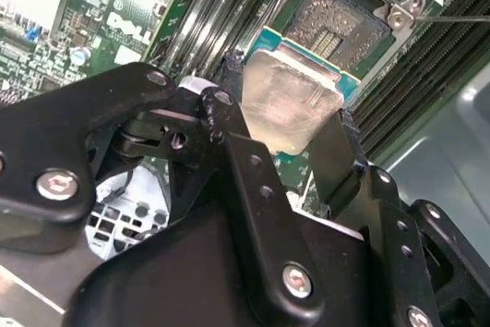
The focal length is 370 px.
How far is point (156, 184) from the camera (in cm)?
29.6
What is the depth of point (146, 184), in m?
0.297
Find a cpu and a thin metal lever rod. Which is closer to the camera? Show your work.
Cpu: pixel (284, 92), depth ≈ 14.5 cm
Thin metal lever rod: pixel (487, 18), depth ≈ 19.9 cm
Compare the depths: 14.5 < 19.9
Closer to the camera: cpu
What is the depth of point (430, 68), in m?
0.219
